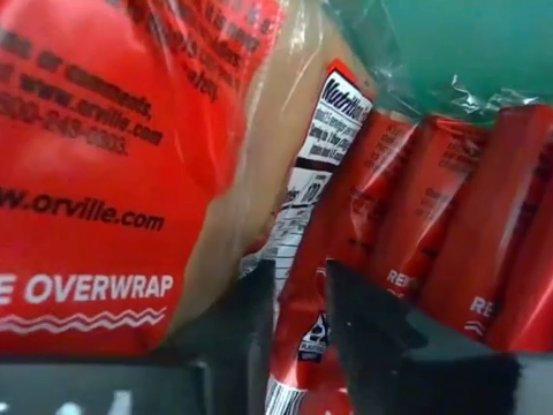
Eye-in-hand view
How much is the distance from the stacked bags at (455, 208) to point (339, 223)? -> About 0.033m
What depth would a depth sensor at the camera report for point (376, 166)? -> About 0.115m
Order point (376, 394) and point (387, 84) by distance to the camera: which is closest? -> Point (376, 394)
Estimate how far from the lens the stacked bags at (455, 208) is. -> About 0.105m
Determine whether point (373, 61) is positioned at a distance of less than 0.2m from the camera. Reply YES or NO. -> YES
